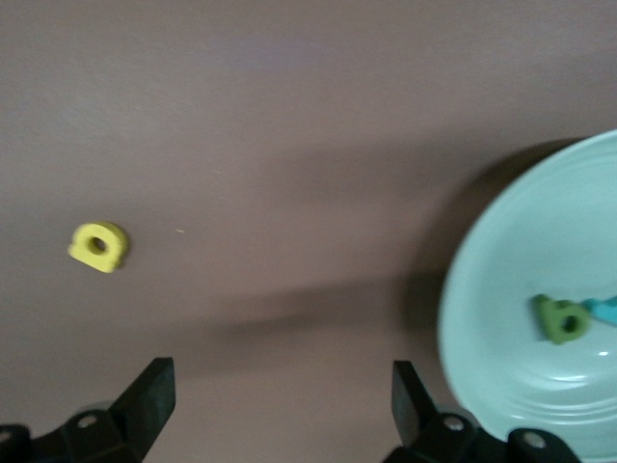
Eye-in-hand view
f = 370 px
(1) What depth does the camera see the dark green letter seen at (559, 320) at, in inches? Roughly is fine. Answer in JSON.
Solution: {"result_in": 9}
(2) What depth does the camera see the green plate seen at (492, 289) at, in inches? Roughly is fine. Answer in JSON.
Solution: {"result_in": 8}
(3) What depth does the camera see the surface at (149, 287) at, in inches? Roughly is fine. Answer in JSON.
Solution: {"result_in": 9}
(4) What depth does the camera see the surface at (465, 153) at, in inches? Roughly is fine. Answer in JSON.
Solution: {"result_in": 8}
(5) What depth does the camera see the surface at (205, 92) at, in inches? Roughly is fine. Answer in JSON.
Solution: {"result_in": 8}
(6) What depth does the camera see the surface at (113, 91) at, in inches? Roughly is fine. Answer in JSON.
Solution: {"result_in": 7}
